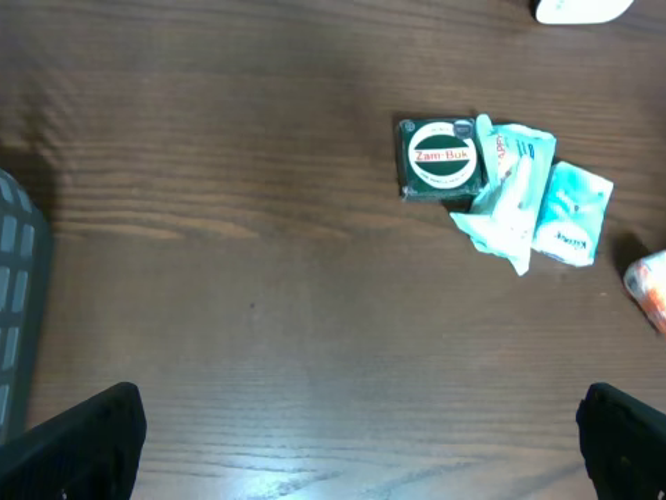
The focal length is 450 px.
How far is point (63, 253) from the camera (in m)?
0.345
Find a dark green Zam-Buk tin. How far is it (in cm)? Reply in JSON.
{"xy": [441, 167], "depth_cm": 36.1}
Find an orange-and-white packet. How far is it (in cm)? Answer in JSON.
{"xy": [661, 284], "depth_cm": 35.4}
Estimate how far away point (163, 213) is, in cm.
35.8
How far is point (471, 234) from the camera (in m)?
0.354
